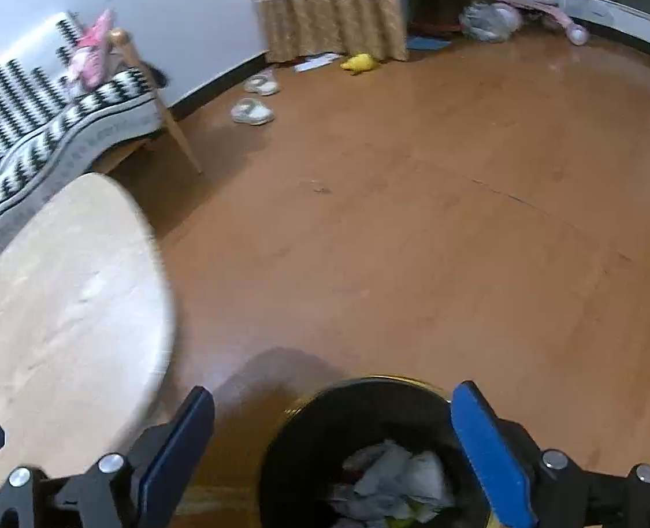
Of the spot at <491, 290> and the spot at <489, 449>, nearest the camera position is the spot at <489, 449>.
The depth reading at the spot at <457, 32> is 169.8 cm.
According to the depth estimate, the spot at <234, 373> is 69.3 cm from the camera.
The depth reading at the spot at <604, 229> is 67.7 cm.
